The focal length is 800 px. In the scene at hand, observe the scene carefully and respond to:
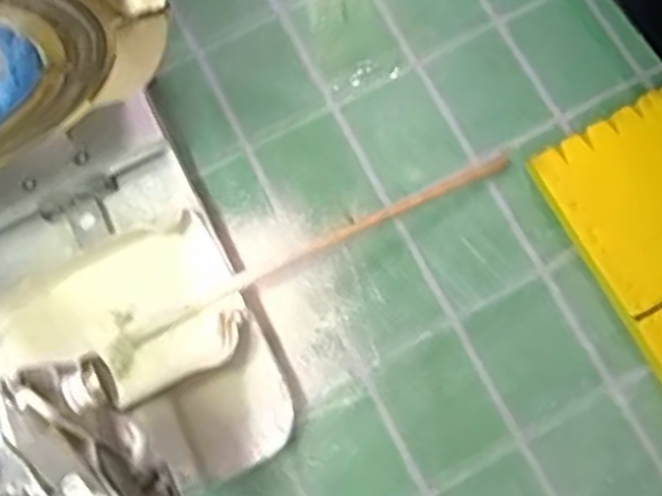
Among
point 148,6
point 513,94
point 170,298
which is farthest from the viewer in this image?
point 513,94

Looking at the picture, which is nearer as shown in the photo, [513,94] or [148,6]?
[148,6]

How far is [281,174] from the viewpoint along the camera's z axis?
0.316 meters

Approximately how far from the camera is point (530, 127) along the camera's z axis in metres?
0.317

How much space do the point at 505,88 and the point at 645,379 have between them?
0.397ft

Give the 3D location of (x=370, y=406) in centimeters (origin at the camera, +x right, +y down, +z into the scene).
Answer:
(1.4, 5.5, 29.9)

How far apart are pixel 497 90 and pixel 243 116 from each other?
0.104m

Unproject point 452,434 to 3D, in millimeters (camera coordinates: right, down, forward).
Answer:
(43, 65, 297)

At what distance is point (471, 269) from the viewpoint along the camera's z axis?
1.009 feet

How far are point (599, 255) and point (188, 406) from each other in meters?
0.152

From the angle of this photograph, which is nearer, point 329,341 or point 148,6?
point 148,6

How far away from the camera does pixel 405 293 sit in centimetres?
30.7

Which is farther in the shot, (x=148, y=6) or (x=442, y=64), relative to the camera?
(x=442, y=64)

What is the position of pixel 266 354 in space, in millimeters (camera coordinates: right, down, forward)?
(-22, 35, 284)

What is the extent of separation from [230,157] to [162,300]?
66 millimetres

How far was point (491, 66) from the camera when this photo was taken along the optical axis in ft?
1.056

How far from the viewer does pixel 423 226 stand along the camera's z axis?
312mm

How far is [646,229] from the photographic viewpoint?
0.292 meters

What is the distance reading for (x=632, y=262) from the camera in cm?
29.1

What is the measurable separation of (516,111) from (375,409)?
12.8 centimetres

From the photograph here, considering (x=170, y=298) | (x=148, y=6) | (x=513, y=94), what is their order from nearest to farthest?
(x=148, y=6), (x=170, y=298), (x=513, y=94)

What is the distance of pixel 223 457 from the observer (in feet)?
0.905
